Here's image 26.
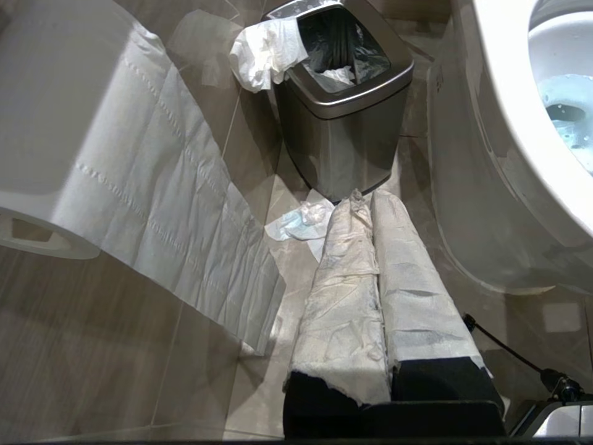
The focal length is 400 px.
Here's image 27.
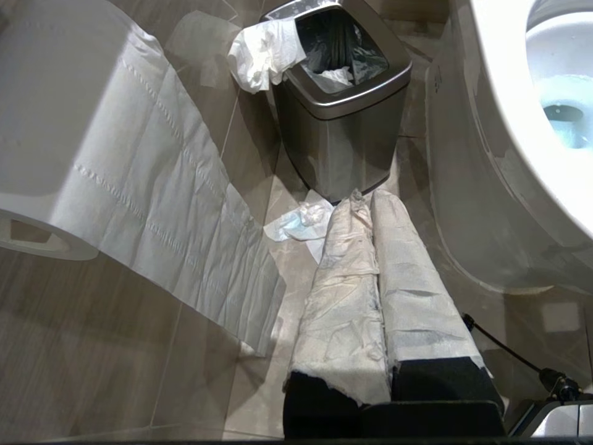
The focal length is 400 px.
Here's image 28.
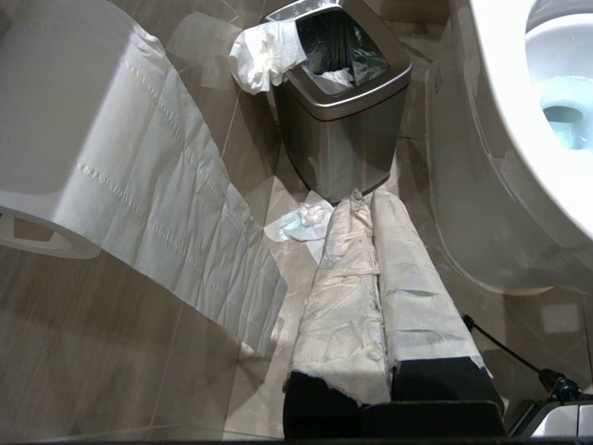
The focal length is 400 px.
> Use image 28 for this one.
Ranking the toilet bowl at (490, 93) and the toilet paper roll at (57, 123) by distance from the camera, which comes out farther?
The toilet bowl
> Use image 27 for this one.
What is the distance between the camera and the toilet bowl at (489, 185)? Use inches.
17 inches
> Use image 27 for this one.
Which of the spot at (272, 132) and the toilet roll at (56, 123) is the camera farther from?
The spot at (272, 132)
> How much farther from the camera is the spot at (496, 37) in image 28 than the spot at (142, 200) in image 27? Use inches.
9 inches
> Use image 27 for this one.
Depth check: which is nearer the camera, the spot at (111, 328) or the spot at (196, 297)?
The spot at (196, 297)
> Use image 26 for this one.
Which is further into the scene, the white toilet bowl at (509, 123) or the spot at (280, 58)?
The spot at (280, 58)
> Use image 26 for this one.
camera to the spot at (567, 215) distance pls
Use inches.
13 inches
